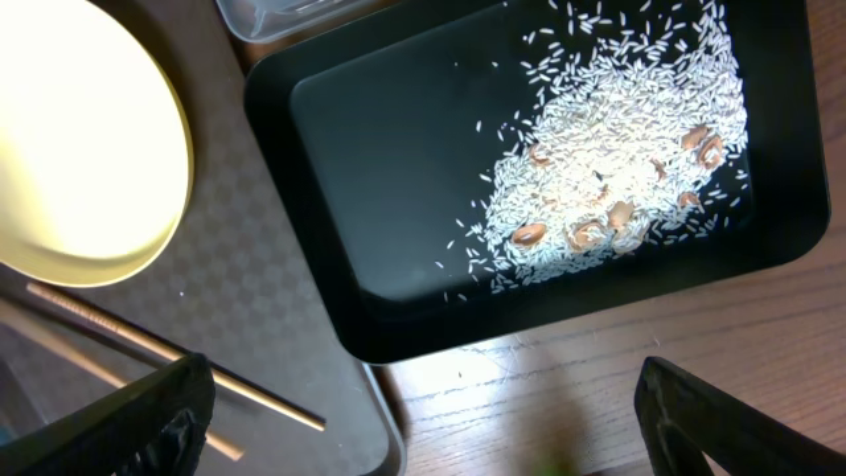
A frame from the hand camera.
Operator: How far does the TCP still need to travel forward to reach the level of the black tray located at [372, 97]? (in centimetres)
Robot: I'd say 19.8 centimetres.
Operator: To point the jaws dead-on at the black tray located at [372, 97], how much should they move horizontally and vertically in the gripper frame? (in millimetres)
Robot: You'd move 30 millimetres to the left and 40 millimetres up.
